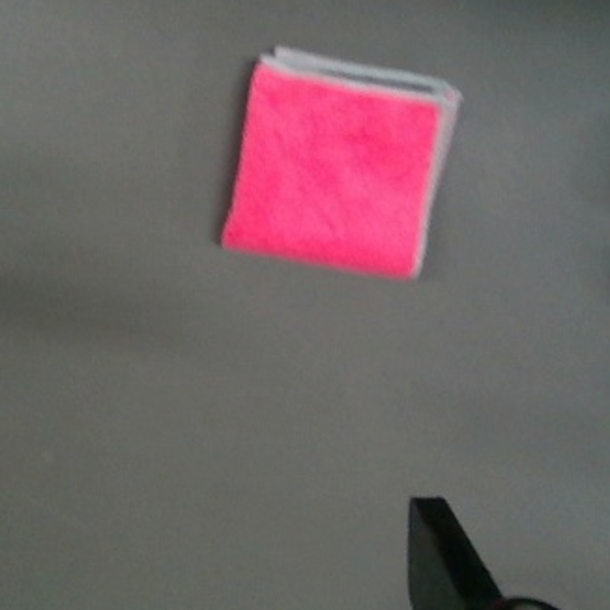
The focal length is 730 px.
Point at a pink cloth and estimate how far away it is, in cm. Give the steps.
Position in the image: (337, 173)
Edge pixels: (239, 145), (438, 181)
Apparent span = sqrt((438 - 239)^2 + (181 - 145)^2) = 202 px
True span ≈ 12.1 cm
Distance = focal length * true span / apparent span = 730 * 12.1 / 202 = 43.7 cm
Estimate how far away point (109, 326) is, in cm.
47.4
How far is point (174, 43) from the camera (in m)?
0.425
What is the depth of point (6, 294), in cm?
46.9
